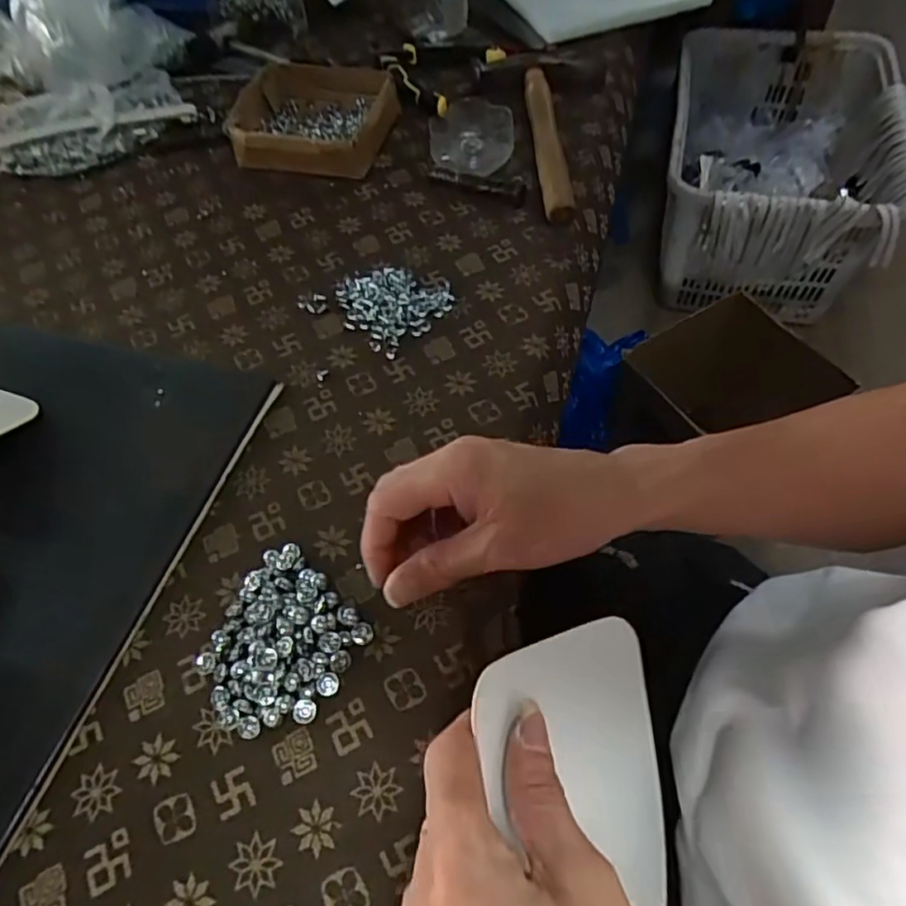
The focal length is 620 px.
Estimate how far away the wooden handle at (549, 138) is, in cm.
57.4
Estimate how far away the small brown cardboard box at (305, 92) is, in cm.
60.6
